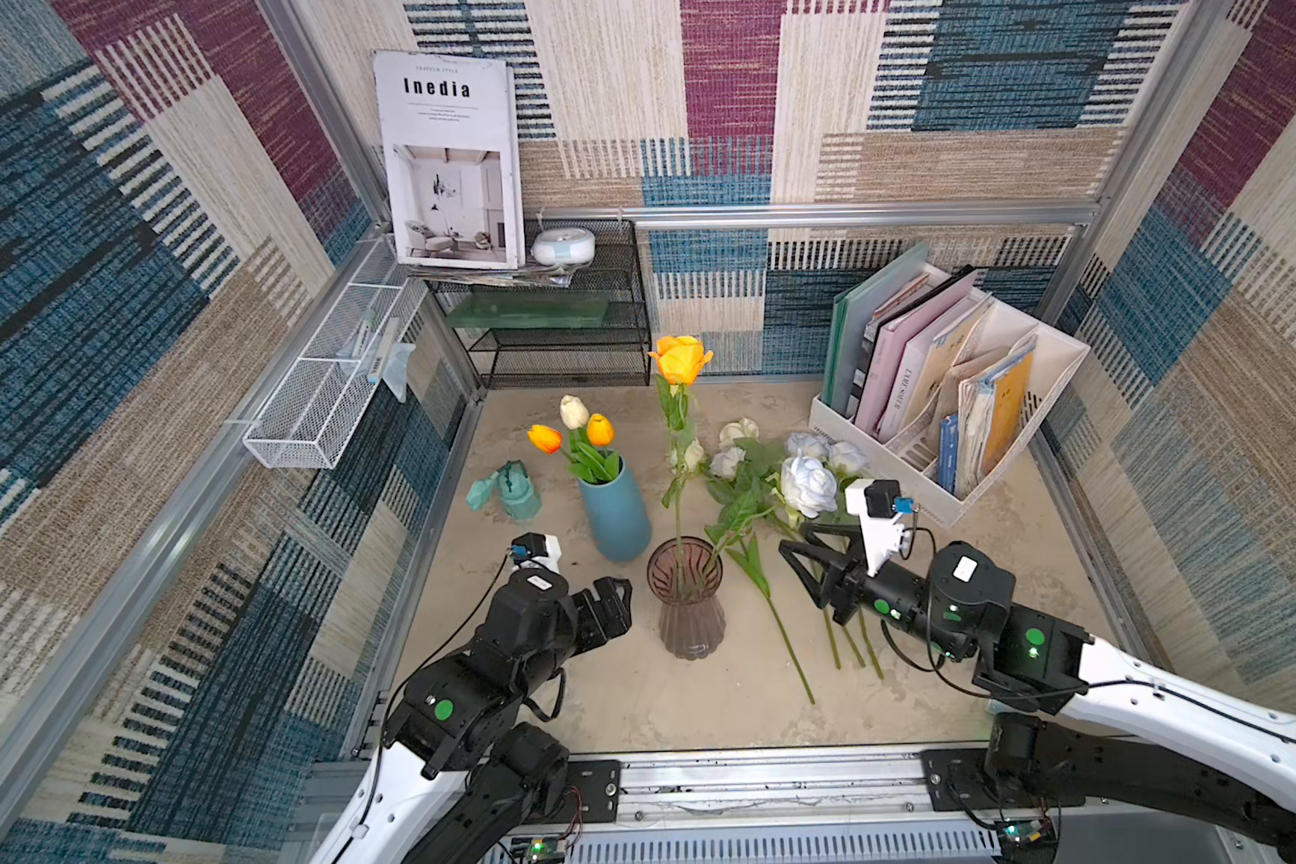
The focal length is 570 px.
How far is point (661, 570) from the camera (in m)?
0.743
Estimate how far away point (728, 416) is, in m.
1.175
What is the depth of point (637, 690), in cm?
83.6
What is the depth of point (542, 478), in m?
1.075
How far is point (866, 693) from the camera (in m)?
0.833
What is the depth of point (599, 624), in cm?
62.7
